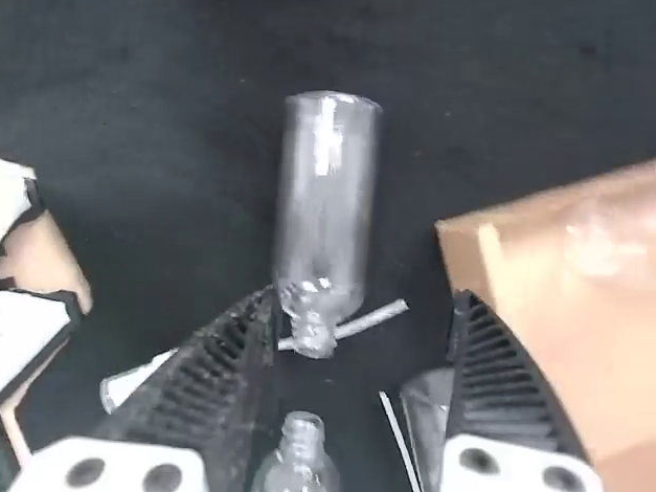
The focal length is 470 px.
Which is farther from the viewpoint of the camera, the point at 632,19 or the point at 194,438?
the point at 632,19

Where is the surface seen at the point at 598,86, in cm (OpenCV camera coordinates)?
(13.5, -8.0, 23.8)

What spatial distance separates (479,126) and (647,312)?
0.133 m

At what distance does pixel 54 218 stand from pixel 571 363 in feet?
0.859

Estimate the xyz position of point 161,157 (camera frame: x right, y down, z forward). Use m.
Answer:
(-0.076, -0.040, 0.215)

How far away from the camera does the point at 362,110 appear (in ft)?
0.615

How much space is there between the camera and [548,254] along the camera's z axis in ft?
0.795

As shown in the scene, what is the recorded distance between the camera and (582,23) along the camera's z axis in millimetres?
235

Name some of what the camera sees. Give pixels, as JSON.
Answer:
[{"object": "uncapped clear bottle", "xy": [323, 196]}]

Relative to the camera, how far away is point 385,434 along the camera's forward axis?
239mm

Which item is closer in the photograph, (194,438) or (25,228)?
(194,438)

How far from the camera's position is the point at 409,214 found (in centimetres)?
23.1

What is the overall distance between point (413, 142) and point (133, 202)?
134 millimetres

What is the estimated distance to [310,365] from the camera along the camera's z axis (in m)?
0.232

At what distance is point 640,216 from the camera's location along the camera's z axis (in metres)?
0.246

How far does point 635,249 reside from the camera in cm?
24.8

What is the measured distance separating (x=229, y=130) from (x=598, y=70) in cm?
18.5

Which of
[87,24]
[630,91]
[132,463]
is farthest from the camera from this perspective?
[630,91]
